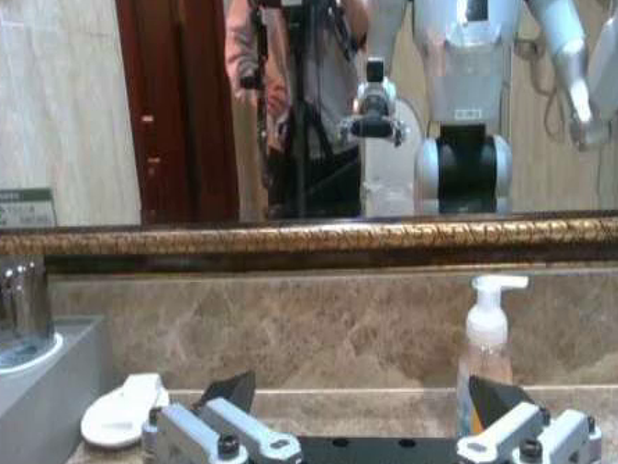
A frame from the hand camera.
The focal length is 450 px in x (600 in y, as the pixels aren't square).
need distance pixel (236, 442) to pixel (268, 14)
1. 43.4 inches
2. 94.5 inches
1
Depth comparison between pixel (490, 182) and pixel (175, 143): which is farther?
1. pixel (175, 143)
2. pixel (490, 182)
1
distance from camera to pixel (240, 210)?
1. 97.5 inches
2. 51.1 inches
2
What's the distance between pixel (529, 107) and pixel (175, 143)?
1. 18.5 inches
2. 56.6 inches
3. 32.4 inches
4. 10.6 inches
2
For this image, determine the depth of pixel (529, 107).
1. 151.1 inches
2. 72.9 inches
2
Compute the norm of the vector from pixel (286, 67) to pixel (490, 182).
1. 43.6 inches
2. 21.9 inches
2
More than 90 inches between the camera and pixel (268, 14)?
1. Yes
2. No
2
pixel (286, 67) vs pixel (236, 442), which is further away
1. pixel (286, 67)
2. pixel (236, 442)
1
